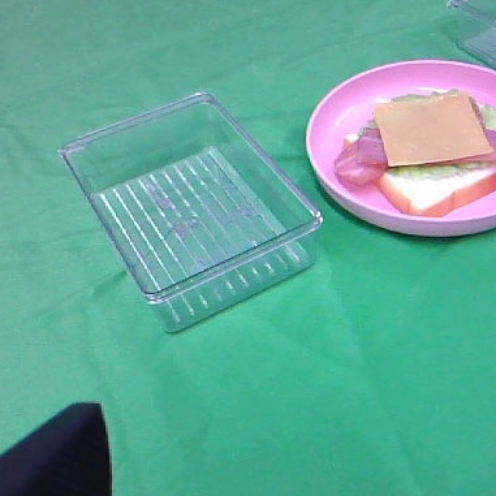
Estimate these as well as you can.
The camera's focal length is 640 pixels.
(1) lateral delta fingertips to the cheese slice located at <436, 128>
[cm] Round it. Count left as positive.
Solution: -11
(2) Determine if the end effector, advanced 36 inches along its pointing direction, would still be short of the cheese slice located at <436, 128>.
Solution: nope
